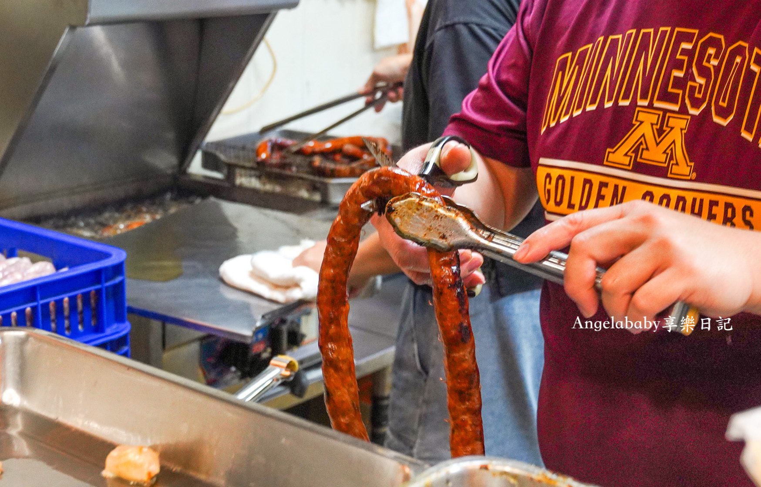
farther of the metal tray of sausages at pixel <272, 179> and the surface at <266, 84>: the surface at <266, 84>
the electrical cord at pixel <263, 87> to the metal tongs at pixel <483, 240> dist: 1.81m
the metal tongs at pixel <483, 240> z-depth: 0.93m
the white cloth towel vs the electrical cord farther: the electrical cord
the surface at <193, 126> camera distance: 2.15m
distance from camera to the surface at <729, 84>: 1.03m
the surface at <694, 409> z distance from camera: 1.07m
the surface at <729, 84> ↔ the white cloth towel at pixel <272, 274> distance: 0.71m
